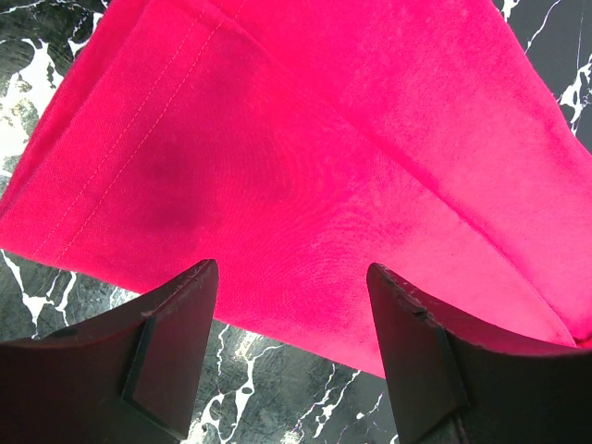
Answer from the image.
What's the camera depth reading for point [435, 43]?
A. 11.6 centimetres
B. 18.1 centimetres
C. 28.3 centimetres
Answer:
B.
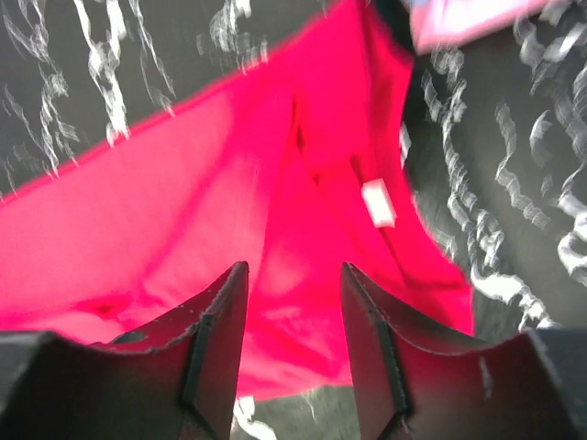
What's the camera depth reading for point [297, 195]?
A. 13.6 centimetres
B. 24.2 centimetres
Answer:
B.
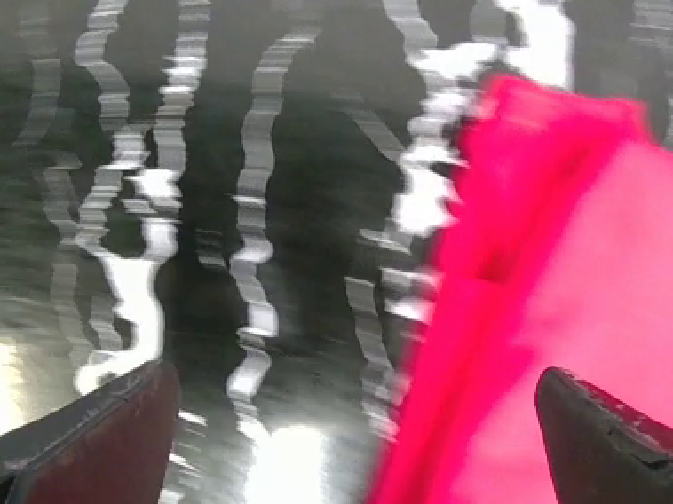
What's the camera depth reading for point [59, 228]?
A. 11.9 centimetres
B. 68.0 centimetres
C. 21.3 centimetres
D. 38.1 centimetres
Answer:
C.
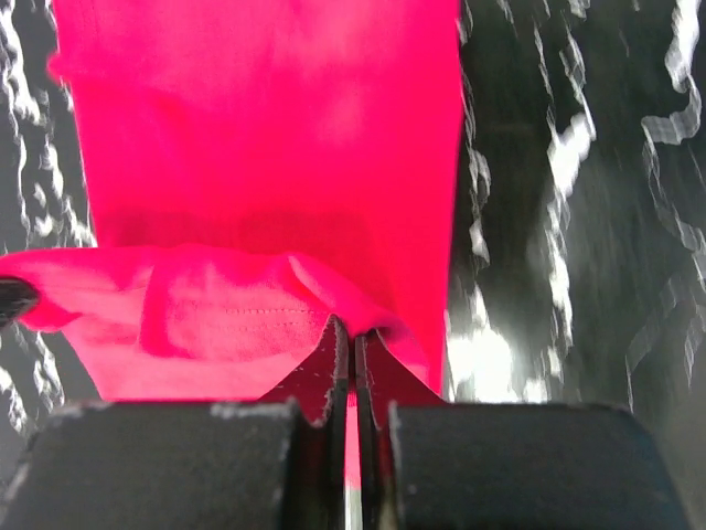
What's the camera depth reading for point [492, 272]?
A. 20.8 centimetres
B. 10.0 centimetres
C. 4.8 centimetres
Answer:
A.
